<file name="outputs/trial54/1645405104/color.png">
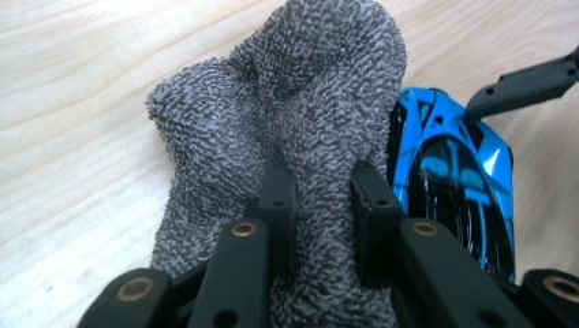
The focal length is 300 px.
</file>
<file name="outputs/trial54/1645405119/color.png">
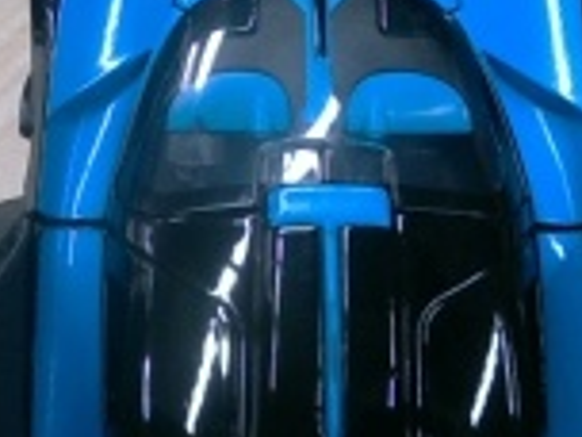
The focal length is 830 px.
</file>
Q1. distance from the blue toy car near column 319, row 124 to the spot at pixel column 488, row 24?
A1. I'd say 0.021 m.

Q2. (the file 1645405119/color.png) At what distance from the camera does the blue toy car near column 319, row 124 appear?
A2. About 0.079 m.

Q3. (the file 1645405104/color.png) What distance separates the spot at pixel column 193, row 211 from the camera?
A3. Somewhere near 0.091 m.

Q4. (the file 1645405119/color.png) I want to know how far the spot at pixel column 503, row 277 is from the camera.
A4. 0.078 m.

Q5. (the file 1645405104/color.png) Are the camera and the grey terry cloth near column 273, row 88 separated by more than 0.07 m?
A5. yes

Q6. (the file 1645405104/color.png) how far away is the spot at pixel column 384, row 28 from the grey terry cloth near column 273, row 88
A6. ~0.037 m

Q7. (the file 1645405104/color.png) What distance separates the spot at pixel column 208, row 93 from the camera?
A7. 0.093 m from the camera.

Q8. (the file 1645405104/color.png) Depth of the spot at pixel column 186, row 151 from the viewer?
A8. I'd say 0.091 m.

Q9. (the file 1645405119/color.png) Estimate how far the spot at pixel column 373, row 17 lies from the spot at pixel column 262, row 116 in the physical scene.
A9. Just about 0.016 m.

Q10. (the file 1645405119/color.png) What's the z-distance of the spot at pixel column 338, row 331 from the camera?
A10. Estimated at 0.072 m.

